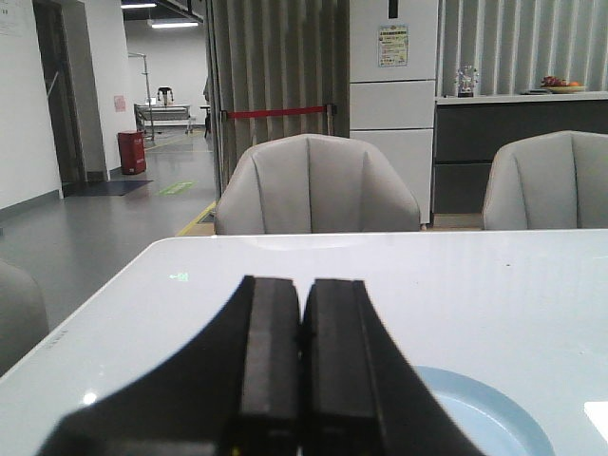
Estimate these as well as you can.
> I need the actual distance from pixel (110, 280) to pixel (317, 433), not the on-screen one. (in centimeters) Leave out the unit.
73.6
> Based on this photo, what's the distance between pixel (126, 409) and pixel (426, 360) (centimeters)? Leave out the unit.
46.8
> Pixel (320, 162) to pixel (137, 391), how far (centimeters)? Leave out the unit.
113.9
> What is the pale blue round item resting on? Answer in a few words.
On the white table.
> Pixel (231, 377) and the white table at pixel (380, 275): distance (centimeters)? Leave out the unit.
65.2
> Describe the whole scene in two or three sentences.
A dark gripper reaches over a white table with a pale blue round object on it, and grey padded chairs stand around the table. Behind them are a grey pleated curtain or panel, tall white cabinet doors and a dark counter with a few items on top. On the left, an open area with a grey floor leads back to a red container and another table.
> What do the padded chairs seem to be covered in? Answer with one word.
Fabric
